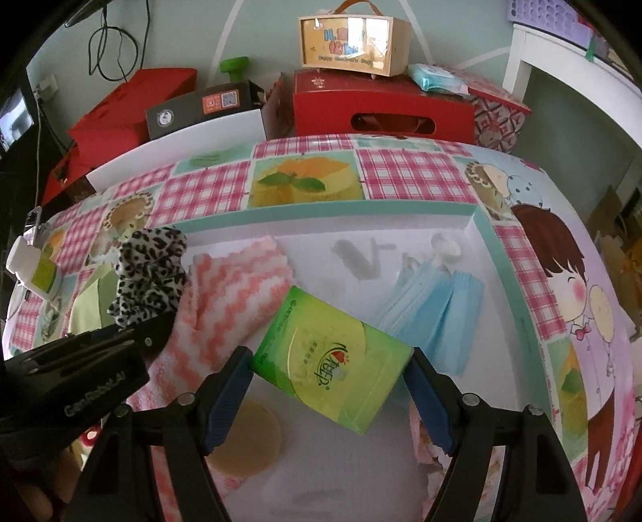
the spot at (x=400, y=348) depth estimate (inches):
4.0
lens-to-spot at (x=137, y=419) distance (inches):
2.3
distance camera to the spot at (x=470, y=188) (inches):
9.1
sensor-to-spot at (x=417, y=330) distance (inches):
5.2
